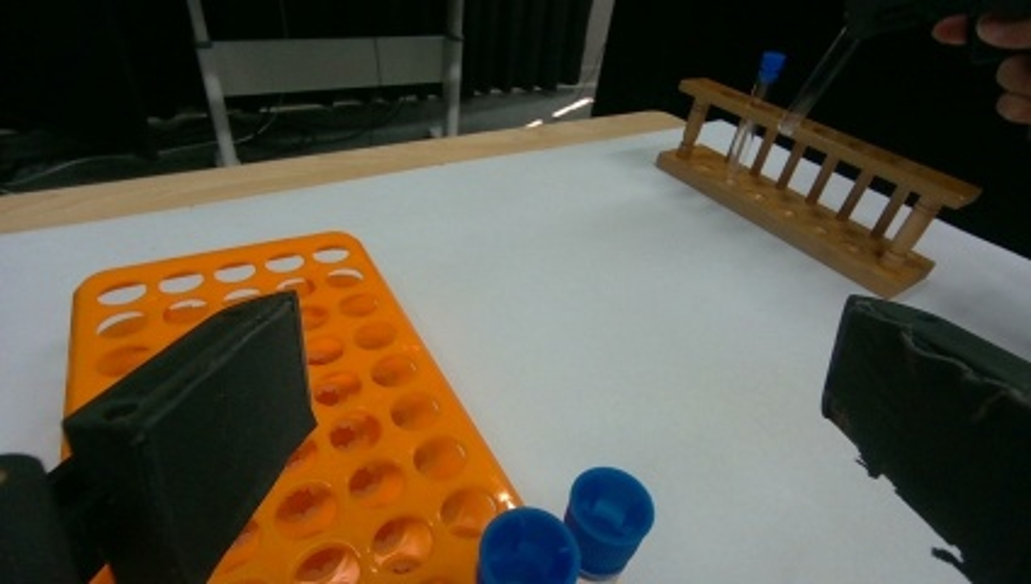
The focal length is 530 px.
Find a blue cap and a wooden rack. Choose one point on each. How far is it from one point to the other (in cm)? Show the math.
Blue cap: at (528, 543), depth: about 9.0 cm
Wooden rack: at (871, 254), depth: about 41.2 cm
Offset in the image plane: about 28.7 cm
Depth offset = 41.2 - 9.0 = 32.2 cm
Distance = sqrt(offset in the image plane^2 + depth offset^2) = sqrt(28.7^2 + 32.2^2) = 43.1 cm
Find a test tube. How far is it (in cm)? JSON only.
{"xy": [772, 64], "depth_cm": 41.8}
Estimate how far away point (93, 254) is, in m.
0.320
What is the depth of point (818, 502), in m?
0.244
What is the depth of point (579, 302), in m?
0.340
